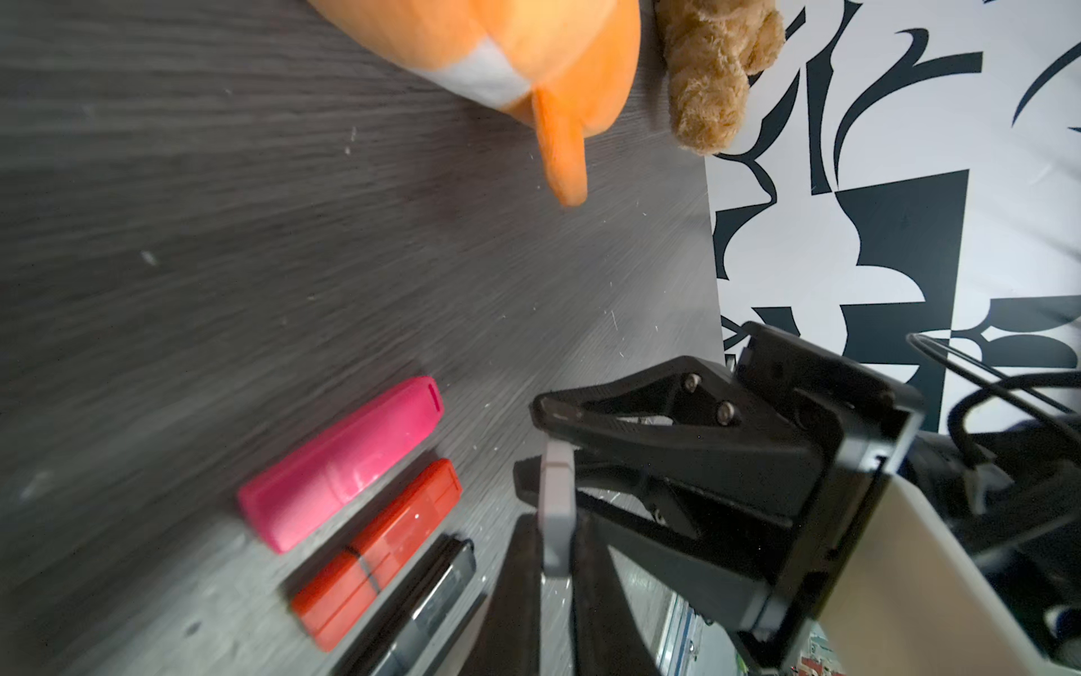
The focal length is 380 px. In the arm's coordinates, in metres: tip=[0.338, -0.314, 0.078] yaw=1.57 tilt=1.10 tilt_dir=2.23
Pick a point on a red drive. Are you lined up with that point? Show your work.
Red drive: pixel (335, 597)
Going straight down, the gripper lands at: (414, 500)
Gap right in the picture ≈ -0.024 m
Gap up in the picture ≈ -0.017 m
Picture right, in the arm's axes = (cos(yaw), sin(yaw)) = (cos(1.57), sin(1.57)) = (0.001, 1.000)
Picture up, in the arm's axes = (-sin(yaw), cos(yaw)) = (-1.000, 0.001)
Move = gap right * picture right + gap up * picture up = -0.024 * (0.001, 1.000) + (-0.017) * (-1.000, 0.001) = (0.017, -0.024) m
Goal = tip + move = (0.338, -0.314) + (0.017, -0.024) = (0.355, -0.338) m
Distance to move = sqrt(0.017^2 + (-0.024)^2) = 0.029 m
Lined up (within 0.02 m)? 0.029 >= 0.02, so no
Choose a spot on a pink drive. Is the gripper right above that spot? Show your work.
Pink drive: pixel (298, 494)
Going straight down, the gripper lands at: (414, 500)
Gap right in the picture ≈ -0.036 m
Gap up in the picture ≈ 0.011 m
Picture right, in the arm's axes = (cos(yaw), sin(yaw)) = (cos(1.57), sin(1.57)) = (0.001, 1.000)
Picture up, in the arm's axes = (-sin(yaw), cos(yaw)) = (-1.000, 0.001)
Move = gap right * picture right + gap up * picture up = -0.036 * (0.001, 1.000) + 0.011 * (-1.000, 0.001) = (-0.011, -0.036) m
Goal = tip + move = (0.338, -0.314) + (-0.011, -0.036) = (0.327, -0.350) m
Distance to move = sqrt((-0.011)^2 + (-0.036)^2) = 0.038 m
Lined up (within 0.02 m)? 0.038 >= 0.02, so no
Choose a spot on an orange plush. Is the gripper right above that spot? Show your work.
Orange plush: pixel (542, 59)
Going straight down, the gripper lands at: (414, 500)
Gap right in the picture ≈ -0.013 m (measured in the arm's xy plane; from this camera angle, the point appears right of the landing spot)
Gap up in the picture ≈ 0.111 m
Picture right, in the arm's axes = (cos(yaw), sin(yaw)) = (cos(1.57), sin(1.57)) = (0.001, 1.000)
Picture up, in the arm's axes = (-sin(yaw), cos(yaw)) = (-1.000, 0.001)
Move = gap right * picture right + gap up * picture up = -0.013 * (0.001, 1.000) + 0.111 * (-1.000, 0.001) = (-0.111, -0.013) m
Goal = tip + move = (0.338, -0.314) + (-0.111, -0.013) = (0.227, -0.327) m
Distance to move = sqrt((-0.111)^2 + (-0.013)^2) = 0.112 m
Lined up (within 0.02 m)? 0.112 >= 0.02, so no
